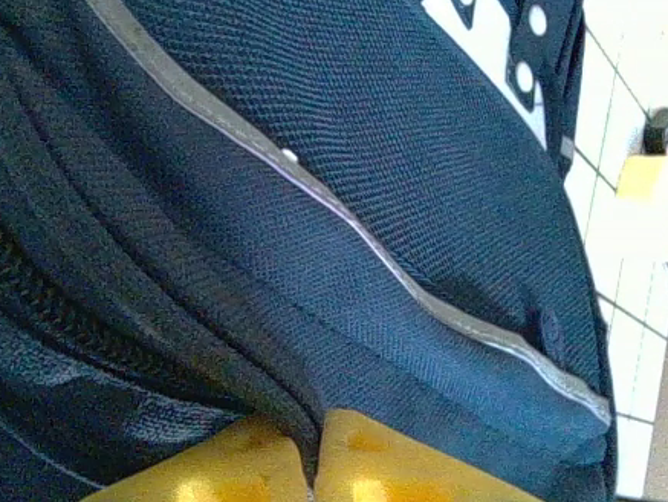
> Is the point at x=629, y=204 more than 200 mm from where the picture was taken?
Yes
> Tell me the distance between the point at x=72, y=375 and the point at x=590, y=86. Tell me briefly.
About 535 mm apart.
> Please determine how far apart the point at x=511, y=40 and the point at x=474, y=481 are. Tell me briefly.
Around 248 mm, point to point.
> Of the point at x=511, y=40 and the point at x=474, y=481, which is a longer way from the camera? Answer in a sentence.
The point at x=511, y=40 is more distant.
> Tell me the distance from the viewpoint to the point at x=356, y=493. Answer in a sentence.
I'd say 70 mm.
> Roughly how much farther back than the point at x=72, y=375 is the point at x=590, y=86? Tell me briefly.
By about 439 mm.
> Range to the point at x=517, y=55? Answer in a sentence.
That's 283 mm.
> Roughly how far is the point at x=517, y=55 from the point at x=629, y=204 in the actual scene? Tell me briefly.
roughly 358 mm
